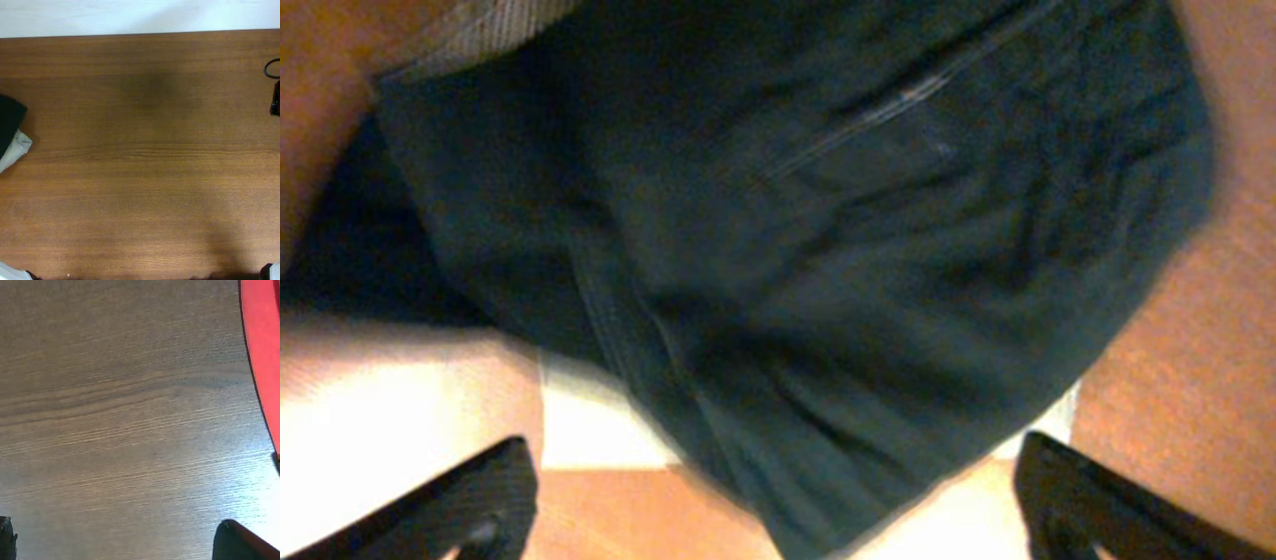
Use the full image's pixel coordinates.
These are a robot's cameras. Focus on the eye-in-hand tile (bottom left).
Tell me the distance from the viewpoint to the spot at (66, 398). Give it in inches. Roughly is fine. Tell me briefly. Approximately 13 inches.
Depth reading at the spot at (37, 495), in inches? Roughly is fine. Tell me briefly. Around 14 inches.
Length of the straight line joining the spot at (51, 404) and the spot at (277, 280), in inches? Roughly is fine. Tell me briefly. Roughly 9 inches.
If you measured from the camera, would the spot at (158, 310) or the spot at (271, 537) be closer? Tell me briefly. The spot at (158, 310) is nearer the lens.
Could you estimate how far the spot at (51, 404) is from the camera, in inches? Roughly is fine. Tell me briefly. Around 13 inches.
Range to the spot at (18, 427), in inches? Roughly is fine. Tell me briefly. 13 inches.
what depth is the spot at (277, 280) at
Give it in inches. Roughly is fine. Tell me briefly. Somewhere near 12 inches.
